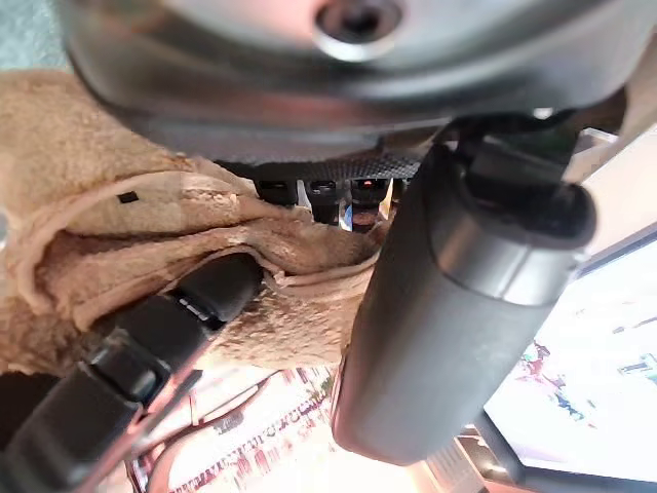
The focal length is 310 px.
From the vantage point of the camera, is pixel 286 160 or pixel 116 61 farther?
pixel 286 160

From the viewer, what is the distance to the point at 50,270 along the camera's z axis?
0.103m

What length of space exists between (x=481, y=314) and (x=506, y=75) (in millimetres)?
41

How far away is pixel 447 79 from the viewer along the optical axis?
48 mm

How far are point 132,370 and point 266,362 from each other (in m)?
0.046

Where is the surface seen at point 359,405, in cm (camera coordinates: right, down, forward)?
(0.4, 4.0, 8.6)

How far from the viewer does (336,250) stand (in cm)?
10.6

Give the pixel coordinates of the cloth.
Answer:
(132, 257)

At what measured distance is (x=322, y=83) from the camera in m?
0.048

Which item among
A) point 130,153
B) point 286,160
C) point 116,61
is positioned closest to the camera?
point 116,61

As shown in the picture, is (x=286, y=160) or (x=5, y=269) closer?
(x=286, y=160)

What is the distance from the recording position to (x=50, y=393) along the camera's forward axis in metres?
0.080

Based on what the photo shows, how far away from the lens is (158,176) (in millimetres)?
99

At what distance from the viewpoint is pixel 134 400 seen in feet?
0.281

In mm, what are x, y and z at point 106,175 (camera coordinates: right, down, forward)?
(-79, -28, 103)

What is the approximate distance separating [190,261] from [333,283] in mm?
45

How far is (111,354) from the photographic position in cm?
8.6

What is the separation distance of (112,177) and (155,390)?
7.0cm
